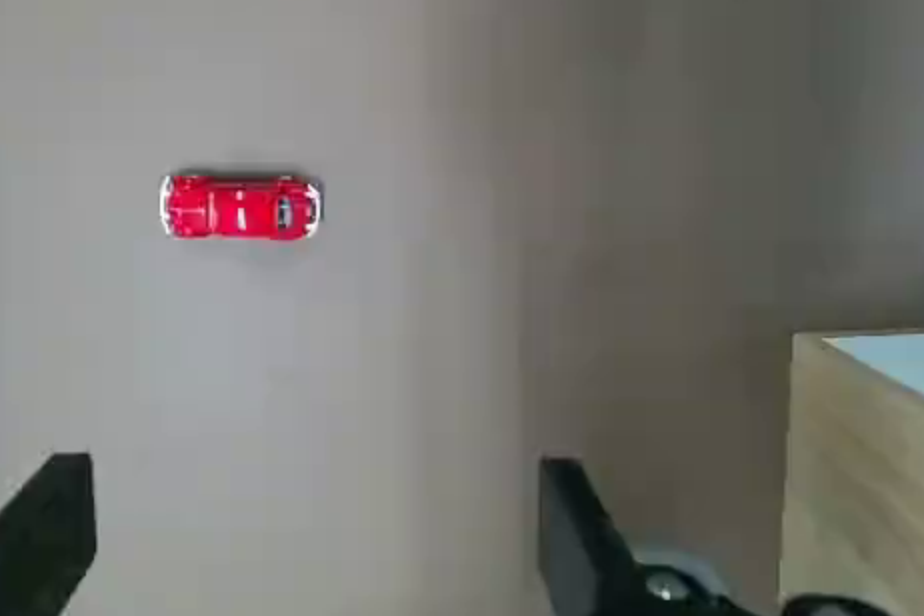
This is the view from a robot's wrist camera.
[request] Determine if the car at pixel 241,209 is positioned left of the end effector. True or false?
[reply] true
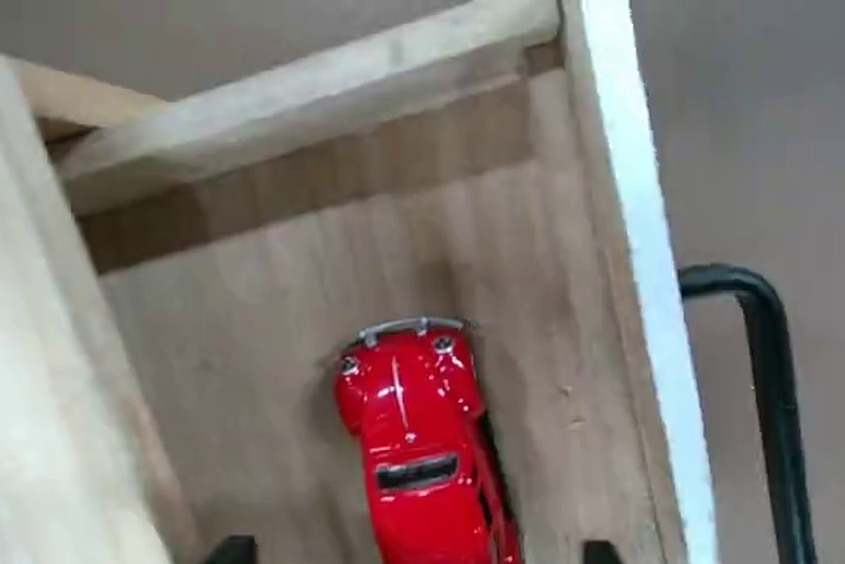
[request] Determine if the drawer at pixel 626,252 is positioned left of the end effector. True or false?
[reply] false
